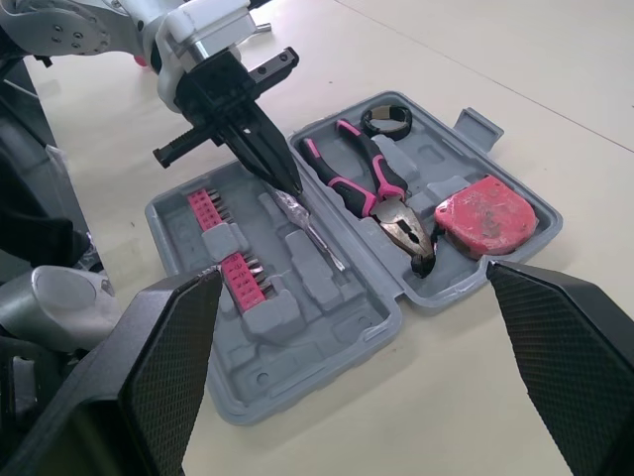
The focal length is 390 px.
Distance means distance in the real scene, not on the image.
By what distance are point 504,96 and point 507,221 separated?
0.179m

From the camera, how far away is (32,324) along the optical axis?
355 millimetres

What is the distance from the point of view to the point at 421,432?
207 millimetres

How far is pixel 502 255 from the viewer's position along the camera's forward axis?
252 millimetres

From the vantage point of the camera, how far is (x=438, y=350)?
0.232 m

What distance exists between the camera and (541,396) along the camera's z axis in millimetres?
81

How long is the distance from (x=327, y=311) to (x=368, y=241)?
5.8cm

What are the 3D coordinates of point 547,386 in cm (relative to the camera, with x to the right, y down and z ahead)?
(4.6, 3.0, 7.9)

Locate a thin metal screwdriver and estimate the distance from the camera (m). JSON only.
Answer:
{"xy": [294, 209], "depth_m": 0.298}

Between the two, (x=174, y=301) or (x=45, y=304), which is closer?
(x=174, y=301)

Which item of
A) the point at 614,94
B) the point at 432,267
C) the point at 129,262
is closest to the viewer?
the point at 432,267

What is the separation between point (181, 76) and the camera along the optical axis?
25.5 centimetres

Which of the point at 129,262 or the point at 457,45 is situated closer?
the point at 129,262

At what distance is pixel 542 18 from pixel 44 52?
0.513 metres

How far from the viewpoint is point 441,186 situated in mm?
294

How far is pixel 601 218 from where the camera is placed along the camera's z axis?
272 mm

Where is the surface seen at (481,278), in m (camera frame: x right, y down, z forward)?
(0.100, 0.024, 0.244)

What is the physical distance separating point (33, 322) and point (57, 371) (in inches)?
2.18
